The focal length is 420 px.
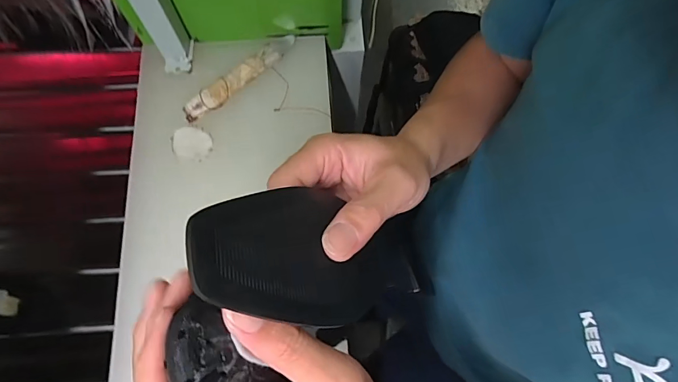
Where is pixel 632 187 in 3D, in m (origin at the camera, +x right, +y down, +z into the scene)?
(0.163, -0.002, 0.231)

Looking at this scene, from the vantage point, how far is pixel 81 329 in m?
0.484

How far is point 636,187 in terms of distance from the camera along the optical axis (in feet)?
0.752

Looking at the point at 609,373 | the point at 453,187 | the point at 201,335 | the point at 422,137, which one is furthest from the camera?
the point at 453,187

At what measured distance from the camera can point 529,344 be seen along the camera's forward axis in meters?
0.314

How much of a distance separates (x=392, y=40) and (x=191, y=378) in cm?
82.0

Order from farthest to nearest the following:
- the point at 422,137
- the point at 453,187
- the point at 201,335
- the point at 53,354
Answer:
the point at 53,354 → the point at 453,187 → the point at 422,137 → the point at 201,335

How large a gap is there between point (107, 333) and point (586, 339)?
48.6 centimetres

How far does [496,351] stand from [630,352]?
0.140m

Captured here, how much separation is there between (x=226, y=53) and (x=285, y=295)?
43.4 cm

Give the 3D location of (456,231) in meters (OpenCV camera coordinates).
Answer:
(0.113, 0.039, 0.399)

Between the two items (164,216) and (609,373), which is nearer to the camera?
(609,373)

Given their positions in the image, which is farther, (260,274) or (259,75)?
(259,75)

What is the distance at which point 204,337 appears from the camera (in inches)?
7.07

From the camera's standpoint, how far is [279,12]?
1.685ft

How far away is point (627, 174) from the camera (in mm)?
233

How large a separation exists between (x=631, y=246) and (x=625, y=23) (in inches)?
5.01

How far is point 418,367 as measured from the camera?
0.496m

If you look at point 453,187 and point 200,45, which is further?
point 200,45

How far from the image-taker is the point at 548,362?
29.8 centimetres

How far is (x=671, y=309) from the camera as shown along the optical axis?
0.215m

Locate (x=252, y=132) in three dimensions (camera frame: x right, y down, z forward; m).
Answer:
(-0.103, -0.070, 0.497)

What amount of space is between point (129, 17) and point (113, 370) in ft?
1.347
